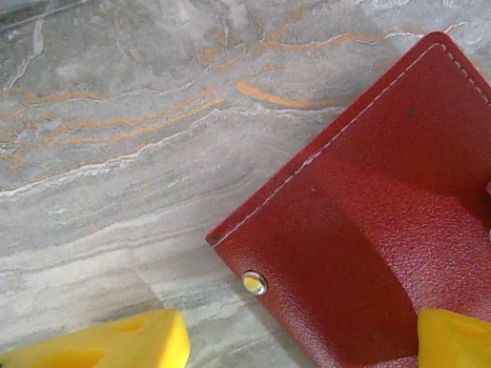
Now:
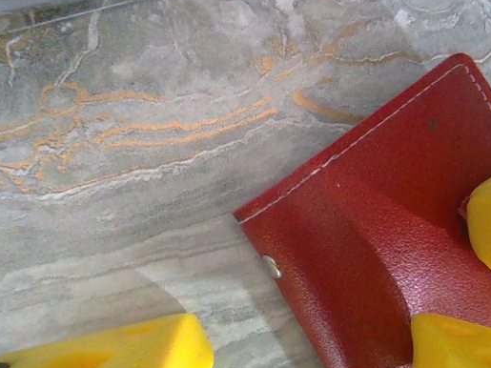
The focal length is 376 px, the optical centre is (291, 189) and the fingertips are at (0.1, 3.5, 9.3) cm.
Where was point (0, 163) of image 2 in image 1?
out of view
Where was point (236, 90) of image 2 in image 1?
[179, 83]
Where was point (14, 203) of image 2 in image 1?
out of view
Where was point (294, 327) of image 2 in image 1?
[248, 314]
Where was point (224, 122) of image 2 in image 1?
[168, 115]
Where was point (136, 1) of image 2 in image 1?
[78, 5]
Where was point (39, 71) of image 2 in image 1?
out of view
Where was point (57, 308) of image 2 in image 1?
[14, 299]
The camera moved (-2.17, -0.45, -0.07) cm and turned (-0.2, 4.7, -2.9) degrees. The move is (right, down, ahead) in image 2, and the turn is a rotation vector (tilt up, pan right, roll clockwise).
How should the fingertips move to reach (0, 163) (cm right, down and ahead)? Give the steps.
Same point in image 1: out of view, so can't triangulate
Depth ≈ 8.1 cm
Right of the camera = (x − centre x) × depth / focal length = (0 − 291) × 8.1 / 376 = -6.3 cm
Down from the camera = (y − centre y) × depth / focal length = (163 − 189) × 8.1 / 376 = -0.6 cm
Offset = (right, down, depth) − fingertips = (-6.3, -0.6, 8.1) − (0.1, 3.5, 9.3) = (-6.4, -4.1, -1.2) cm
Between the fingers? no
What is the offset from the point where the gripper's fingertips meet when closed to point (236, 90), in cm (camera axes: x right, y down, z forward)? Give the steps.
Same point in image 1: (179, 83)
Lens distortion: small
Corrected for the turn = (179, 83) rotated by (0.2, -4.7, 2.9) degrees = (150, 72)
Shift in x = 150 − 236 = -86 px
Pixels from centre = 150 − 291 = -141 px
Depth = (focal length × move right − pixels from centre × move ahead) / shift = (376 × (-2.17) − (-141) × (-0.07)) / (-86) = (-815.92 − 9.87) / (-86) = -825.79 / (-86) = 9.6 cm
Right of the camera = (x − centre x) × depth / focal length = (236 − 291) × 9.6 / 376 = -1.4 cm
Down from the camera = (y − centre y) × depth / focal length = (90 − 189) × 9.6 / 376 = -2.5 cm
Offset = (right, down, depth) − fingertips = (-1.4, -2.5, 9.6) − (0.1, 3.5, 9.3) = (-1.5, -6.0, 0.3) cm
Between the fingers? no
